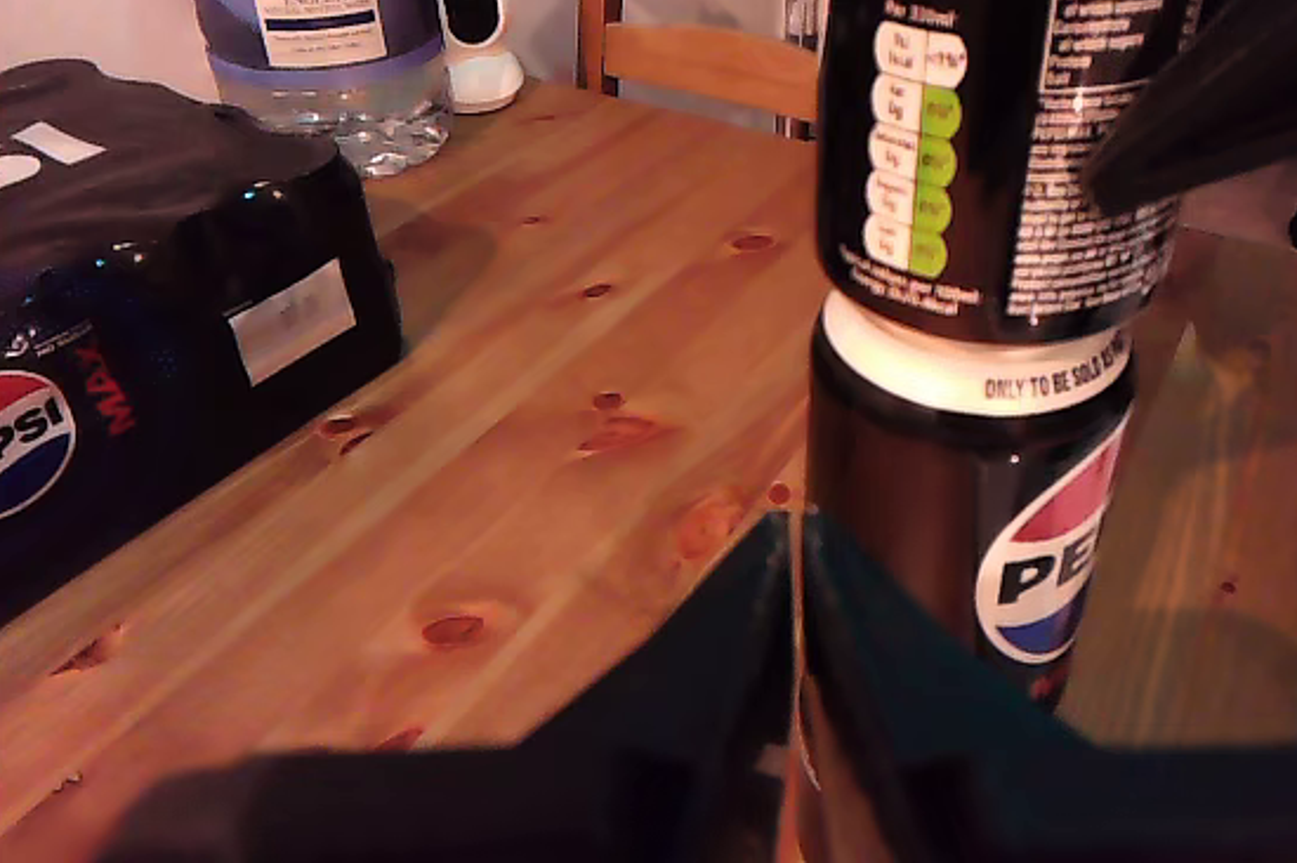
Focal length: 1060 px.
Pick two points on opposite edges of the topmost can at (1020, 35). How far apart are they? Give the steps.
True span ≈ 5.3 cm
Edge pixels: (827, 32), (1190, 39)
Span in pixels = √((1190 − 827)² + (39 − 32)²) = 363 px
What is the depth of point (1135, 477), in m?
0.498
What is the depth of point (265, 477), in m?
0.491
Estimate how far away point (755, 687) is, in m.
0.099
